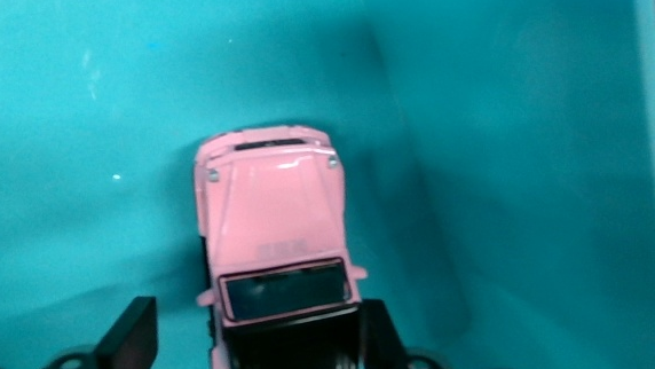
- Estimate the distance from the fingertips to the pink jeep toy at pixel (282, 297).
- about 28 millimeters
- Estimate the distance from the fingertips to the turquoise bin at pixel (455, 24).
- about 120 millimeters
